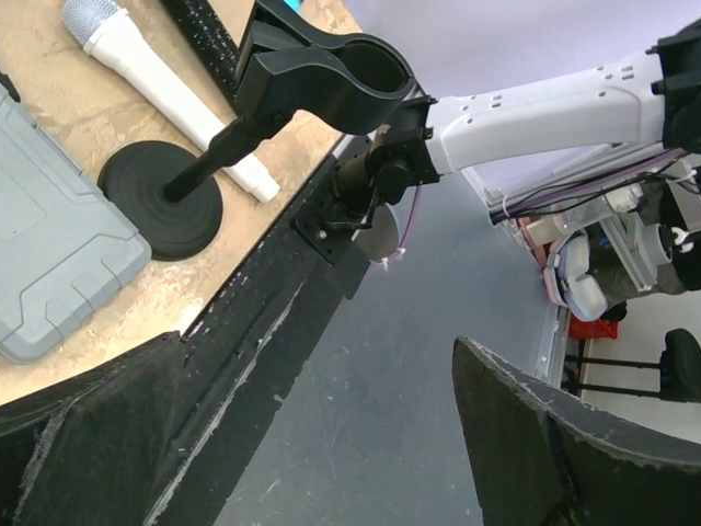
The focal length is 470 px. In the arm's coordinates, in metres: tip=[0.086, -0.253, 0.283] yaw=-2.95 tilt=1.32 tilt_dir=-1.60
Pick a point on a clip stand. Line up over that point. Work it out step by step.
Clip stand: at (341, 77)
Spot straight below the gripper: (85, 407)
Error right in the picture ~ 0.035 m
Error up in the picture ~ 0.155 m
Picture right, in the arm's axes = (cos(yaw), sin(yaw)) = (cos(-2.95), sin(-2.95)) = (-0.982, -0.190)
Picture up, in the arm's axes = (-sin(yaw), cos(yaw)) = (0.190, -0.982)
Move = error right * picture right + error up * picture up = 0.035 * (-0.982, -0.190) + 0.155 * (0.190, -0.982) = (-0.005, -0.159) m
New position = tip + move = (0.086, -0.253) + (-0.005, -0.159) = (0.081, -0.412) m
Distance to move = sqrt((-0.005)**2 + (-0.159)**2) = 0.159 m
Lined up to begin with (within 0.02 m)? 0.159 >= 0.02, so no
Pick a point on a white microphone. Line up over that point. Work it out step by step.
White microphone: at (102, 27)
Spot straight below the gripper: (85, 407)
Error right in the picture ~ -0.058 m (as if seen from straight overhead; perspective puts the point's pixel right of the landing spot)
Error up in the picture ~ 0.283 m
Picture right, in the arm's axes = (cos(yaw), sin(yaw)) = (cos(-2.95), sin(-2.95)) = (-0.982, -0.190)
Picture up, in the arm's axes = (-sin(yaw), cos(yaw)) = (0.190, -0.982)
Move = error right * picture right + error up * picture up = -0.058 * (-0.982, -0.190) + 0.283 * (0.190, -0.982) = (0.111, -0.267) m
New position = tip + move = (0.086, -0.253) + (0.111, -0.267) = (0.197, -0.520) m
Distance to move = sqrt(0.111**2 + (-0.267)**2) = 0.289 m
Lined up to begin with (within 0.02 m)? 0.289 >= 0.02, so no
